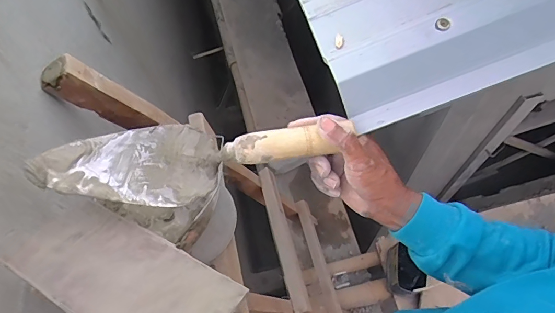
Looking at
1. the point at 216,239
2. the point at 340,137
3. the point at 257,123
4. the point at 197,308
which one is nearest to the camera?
the point at 197,308

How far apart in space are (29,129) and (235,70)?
5.264 ft

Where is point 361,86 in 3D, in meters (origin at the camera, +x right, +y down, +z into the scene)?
(0.089, -0.074, 0.404)

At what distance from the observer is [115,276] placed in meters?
0.35

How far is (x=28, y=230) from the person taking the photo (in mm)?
461

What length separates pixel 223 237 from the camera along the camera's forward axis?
27.12 inches

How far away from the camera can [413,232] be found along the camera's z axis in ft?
1.33

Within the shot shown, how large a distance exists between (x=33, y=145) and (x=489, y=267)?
59.1 cm

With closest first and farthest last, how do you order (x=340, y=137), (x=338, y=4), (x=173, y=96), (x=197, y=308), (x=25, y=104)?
(x=197, y=308) → (x=340, y=137) → (x=338, y=4) → (x=25, y=104) → (x=173, y=96)

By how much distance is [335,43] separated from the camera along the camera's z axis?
0.44 meters

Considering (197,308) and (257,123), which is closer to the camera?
(197,308)

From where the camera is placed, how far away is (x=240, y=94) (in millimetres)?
2087

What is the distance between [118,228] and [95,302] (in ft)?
0.29

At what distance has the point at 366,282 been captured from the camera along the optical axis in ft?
5.07

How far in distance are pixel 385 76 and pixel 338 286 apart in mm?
1322

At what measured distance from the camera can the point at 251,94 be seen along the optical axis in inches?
81.75

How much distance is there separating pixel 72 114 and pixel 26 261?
1.211 ft

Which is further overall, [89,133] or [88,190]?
[89,133]

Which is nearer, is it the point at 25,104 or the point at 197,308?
the point at 197,308

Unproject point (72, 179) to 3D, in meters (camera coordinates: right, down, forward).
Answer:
(-0.204, 0.023, 0.379)

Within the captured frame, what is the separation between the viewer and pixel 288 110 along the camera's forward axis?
6.970ft

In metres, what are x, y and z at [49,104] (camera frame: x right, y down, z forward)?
(-0.357, -0.081, 0.598)

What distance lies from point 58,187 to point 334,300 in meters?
1.16
